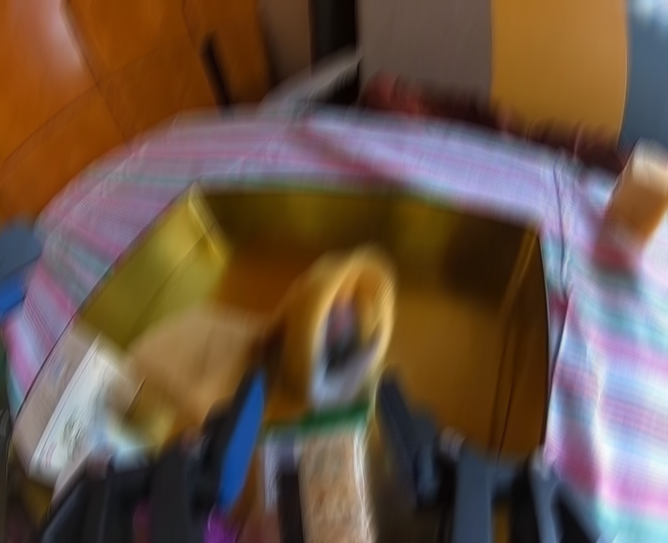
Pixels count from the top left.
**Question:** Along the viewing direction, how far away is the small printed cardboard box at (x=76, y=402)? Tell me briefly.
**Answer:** 13.1 centimeters, roughly.

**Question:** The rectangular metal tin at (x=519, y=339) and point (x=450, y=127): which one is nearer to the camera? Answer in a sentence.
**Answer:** I'd say the rectangular metal tin at (x=519, y=339).

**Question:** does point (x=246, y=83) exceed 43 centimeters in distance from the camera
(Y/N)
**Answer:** Y.

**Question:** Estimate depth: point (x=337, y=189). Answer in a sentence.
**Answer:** It's 21.1 centimeters away.

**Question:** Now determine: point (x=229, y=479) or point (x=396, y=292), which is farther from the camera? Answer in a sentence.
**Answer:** My answer is point (x=396, y=292).

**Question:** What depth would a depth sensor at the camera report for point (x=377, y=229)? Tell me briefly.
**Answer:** 22.1 centimeters or so.

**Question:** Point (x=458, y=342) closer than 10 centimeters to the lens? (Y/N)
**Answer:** N.

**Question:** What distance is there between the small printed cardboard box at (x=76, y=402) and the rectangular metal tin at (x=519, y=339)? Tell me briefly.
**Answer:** Close to 26.2 centimeters.

